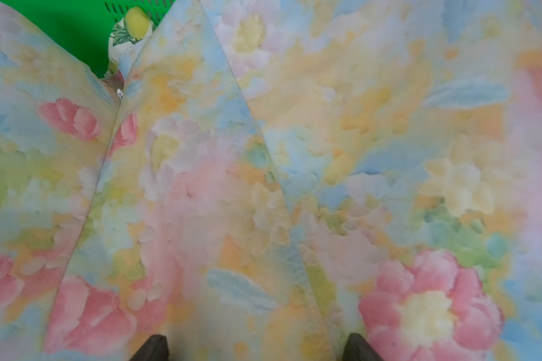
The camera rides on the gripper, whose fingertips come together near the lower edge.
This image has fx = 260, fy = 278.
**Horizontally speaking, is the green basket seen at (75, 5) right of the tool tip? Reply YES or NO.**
NO

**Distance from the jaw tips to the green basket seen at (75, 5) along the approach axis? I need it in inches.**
approximately 8.2 in

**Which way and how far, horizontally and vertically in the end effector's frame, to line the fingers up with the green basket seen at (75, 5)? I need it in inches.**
6.0 in to the left / 5.1 in up

